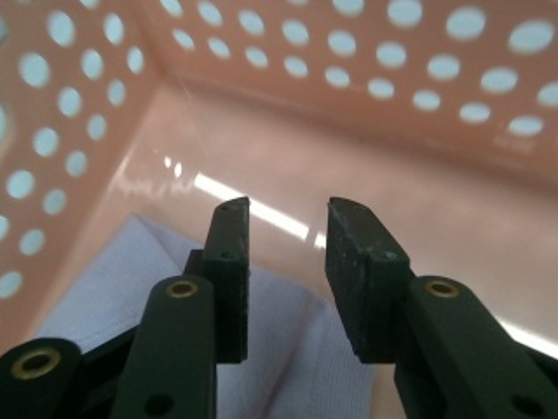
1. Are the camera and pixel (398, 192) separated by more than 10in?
no
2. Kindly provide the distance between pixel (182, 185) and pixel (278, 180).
approximately 3.7cm
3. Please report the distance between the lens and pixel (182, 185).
approximately 14.6cm
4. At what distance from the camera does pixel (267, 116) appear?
approximately 15.2cm
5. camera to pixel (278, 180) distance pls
approximately 14.3cm
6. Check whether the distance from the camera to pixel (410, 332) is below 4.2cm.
no
